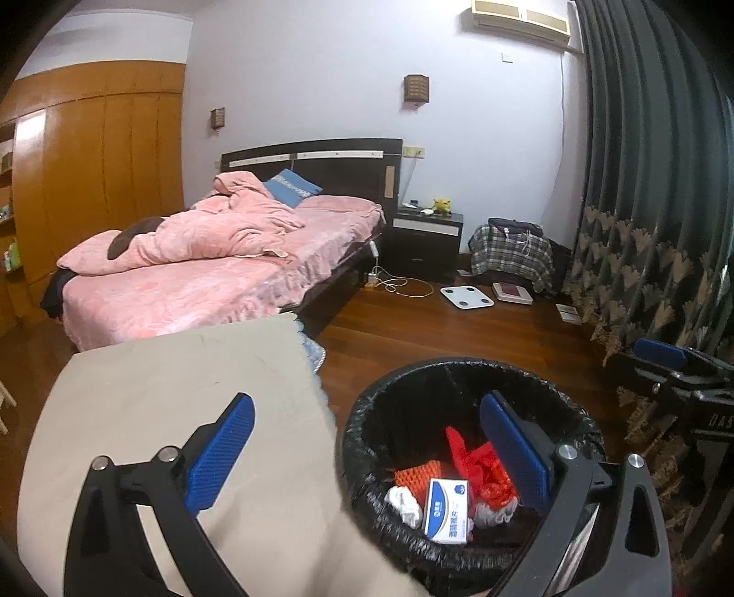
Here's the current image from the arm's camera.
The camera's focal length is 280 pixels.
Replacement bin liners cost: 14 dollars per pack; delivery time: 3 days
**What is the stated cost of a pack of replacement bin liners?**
The stated cost is 14 dollars per pack.

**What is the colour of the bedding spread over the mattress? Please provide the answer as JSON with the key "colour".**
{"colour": "pink"}

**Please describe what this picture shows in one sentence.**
The picture shows a bedroom with an unmade bed, a dark bedside cabinet and long curtains, with a black-lined bin containing rubbish and a beige surface in front of the gripper's blue-padded jaws.

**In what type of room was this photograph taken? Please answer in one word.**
Bedroom

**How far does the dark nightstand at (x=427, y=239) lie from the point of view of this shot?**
approx. 185.7 centimetres

